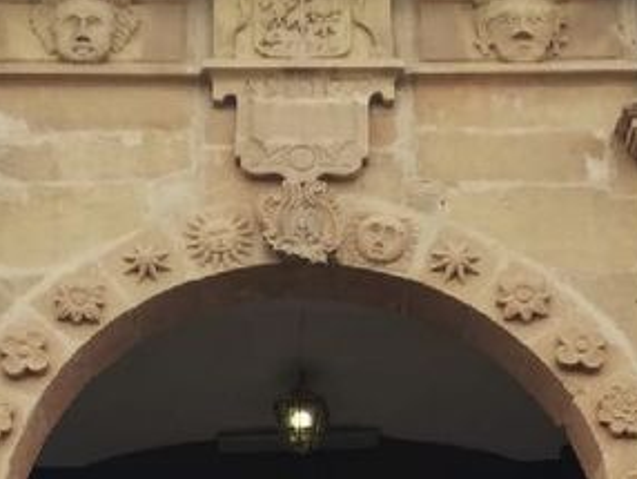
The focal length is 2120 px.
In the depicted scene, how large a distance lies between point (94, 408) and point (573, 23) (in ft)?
8.75

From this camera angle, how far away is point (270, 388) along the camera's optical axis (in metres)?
8.09

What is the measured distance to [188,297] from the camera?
20.1ft

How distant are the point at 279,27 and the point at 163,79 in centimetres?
38

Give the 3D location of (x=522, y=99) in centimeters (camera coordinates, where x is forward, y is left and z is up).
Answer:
(635, -61, 42)

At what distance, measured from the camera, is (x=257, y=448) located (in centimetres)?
849

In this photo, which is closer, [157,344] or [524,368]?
[524,368]

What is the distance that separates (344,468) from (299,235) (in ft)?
8.67

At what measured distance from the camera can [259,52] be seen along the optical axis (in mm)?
6338

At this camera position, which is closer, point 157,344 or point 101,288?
point 101,288

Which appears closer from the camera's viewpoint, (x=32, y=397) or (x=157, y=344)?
(x=32, y=397)

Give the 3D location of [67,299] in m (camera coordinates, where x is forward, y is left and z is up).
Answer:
(6.01, 0.71, -0.17)

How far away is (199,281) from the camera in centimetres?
606

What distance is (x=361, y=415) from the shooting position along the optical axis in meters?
8.30

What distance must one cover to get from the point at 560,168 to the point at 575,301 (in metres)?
0.44

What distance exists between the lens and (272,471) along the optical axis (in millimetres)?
8544

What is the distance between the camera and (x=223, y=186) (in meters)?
6.19

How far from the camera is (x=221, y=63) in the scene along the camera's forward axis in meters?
6.29

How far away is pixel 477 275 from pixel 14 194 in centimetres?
136

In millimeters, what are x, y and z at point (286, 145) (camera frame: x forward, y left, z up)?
(6207, 95, 274)

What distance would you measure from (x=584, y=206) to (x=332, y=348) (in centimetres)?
185
